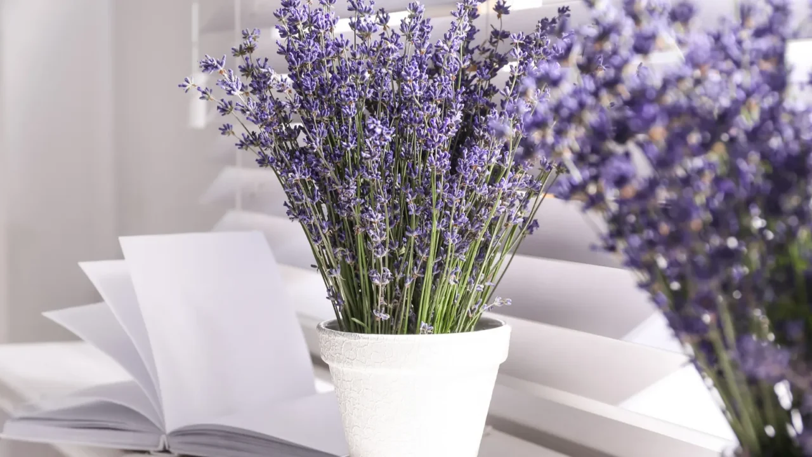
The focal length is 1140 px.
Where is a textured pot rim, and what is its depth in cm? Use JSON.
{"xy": [416, 349], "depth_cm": 69.1}
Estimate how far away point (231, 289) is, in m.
0.943
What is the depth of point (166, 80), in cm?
129.7
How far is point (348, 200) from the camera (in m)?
0.693
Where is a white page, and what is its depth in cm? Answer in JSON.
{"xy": [217, 323], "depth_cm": 91.2}
